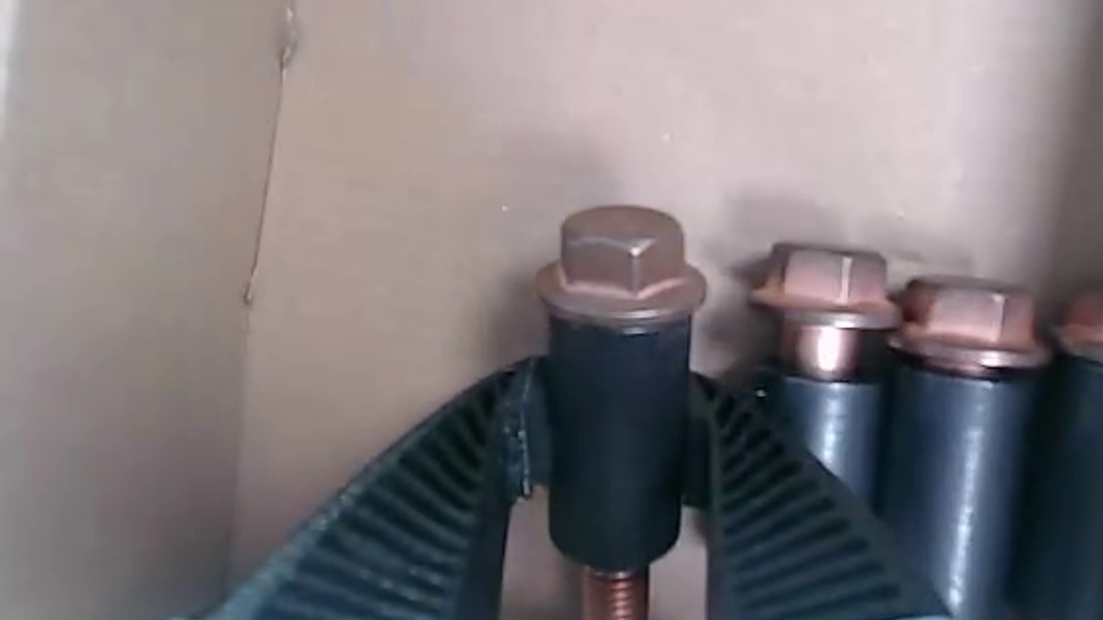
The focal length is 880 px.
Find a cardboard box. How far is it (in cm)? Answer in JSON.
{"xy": [159, 189], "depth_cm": 13.1}
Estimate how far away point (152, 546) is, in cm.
14.2
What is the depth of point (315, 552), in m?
0.092
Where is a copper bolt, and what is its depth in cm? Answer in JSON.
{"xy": [619, 261], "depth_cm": 11.3}
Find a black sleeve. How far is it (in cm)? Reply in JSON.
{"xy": [615, 473], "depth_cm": 12.1}
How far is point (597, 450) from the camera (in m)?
0.120
